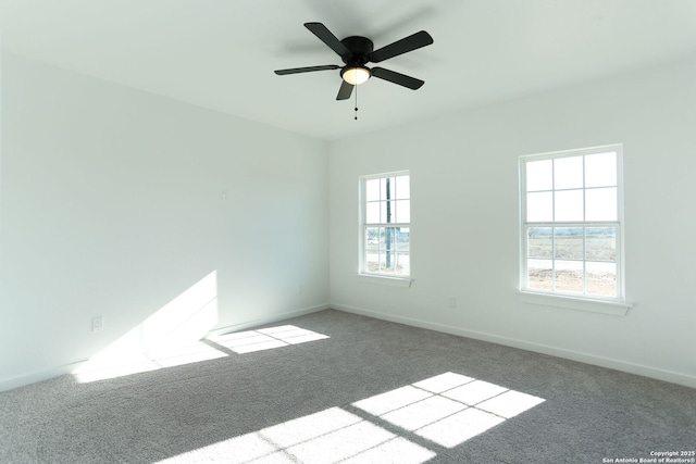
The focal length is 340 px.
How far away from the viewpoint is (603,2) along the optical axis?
6.84ft

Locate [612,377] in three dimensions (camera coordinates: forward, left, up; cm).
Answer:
(289, -223, -123)

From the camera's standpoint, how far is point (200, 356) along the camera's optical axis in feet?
11.2

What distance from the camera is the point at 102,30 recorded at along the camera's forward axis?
2426 millimetres

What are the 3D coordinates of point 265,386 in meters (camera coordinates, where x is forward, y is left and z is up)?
(2.77, 0.66, -1.24)

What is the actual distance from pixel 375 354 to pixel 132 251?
2.61 meters

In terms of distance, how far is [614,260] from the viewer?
3.15 metres

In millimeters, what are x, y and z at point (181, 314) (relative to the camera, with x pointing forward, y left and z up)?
(3738, 1815, -899)

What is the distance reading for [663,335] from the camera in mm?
2867

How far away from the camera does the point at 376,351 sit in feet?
11.6

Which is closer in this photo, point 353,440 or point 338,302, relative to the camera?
point 353,440

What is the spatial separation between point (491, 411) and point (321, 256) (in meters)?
3.40

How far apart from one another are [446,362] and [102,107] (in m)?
4.01

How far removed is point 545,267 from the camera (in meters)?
3.57

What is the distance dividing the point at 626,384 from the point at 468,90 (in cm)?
291

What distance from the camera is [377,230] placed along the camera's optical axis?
16.5 ft

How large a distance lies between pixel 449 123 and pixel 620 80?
1.61 meters

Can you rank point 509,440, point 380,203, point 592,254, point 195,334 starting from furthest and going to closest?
point 380,203, point 195,334, point 592,254, point 509,440

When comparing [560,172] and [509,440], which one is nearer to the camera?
[509,440]

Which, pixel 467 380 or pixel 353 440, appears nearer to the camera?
pixel 353 440

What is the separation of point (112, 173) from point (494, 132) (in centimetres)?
392

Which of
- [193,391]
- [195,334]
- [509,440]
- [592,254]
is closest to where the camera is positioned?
[509,440]

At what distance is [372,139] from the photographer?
16.1 ft
